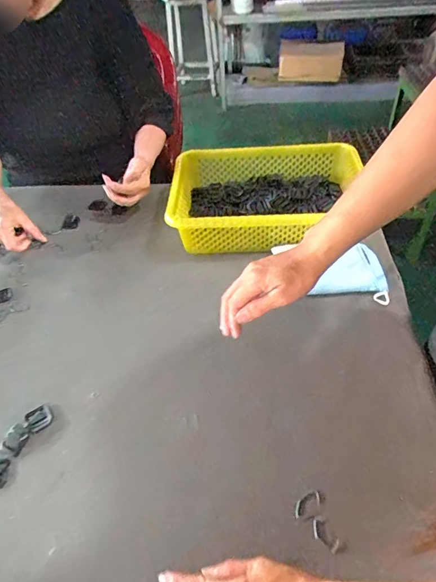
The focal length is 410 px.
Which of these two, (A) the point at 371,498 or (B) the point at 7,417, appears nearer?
(A) the point at 371,498

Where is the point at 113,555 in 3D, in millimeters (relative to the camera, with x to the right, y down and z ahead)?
(-106, 269, 413)

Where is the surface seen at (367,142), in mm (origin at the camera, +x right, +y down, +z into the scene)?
(661, -656, 1792)

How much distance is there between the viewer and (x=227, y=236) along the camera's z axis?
69.8 centimetres

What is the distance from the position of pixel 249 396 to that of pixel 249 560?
189mm

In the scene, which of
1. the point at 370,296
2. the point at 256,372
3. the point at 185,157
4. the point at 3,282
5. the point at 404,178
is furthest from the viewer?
the point at 185,157

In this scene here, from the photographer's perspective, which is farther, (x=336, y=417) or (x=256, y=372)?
(x=256, y=372)

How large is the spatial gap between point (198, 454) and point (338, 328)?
27.3 cm

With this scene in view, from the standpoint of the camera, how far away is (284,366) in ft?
1.85

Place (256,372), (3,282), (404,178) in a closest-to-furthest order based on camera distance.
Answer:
(404,178)
(256,372)
(3,282)

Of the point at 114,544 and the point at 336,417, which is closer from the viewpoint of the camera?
the point at 114,544

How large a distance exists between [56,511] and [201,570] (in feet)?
0.56

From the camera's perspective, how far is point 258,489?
44.9 centimetres

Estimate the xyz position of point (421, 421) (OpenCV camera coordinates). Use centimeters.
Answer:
(23.7, 15.2, 47.5)

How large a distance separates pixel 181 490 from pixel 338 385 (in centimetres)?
23.6

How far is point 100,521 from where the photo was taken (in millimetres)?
436

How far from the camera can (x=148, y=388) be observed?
21.55 inches

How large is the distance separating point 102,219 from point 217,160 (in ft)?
0.87

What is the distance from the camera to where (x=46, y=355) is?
0.60 meters

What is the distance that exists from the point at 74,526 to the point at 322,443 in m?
0.29

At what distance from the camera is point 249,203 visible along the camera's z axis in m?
0.80

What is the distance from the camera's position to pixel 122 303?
0.68 meters

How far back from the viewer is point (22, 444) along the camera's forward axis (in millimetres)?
497
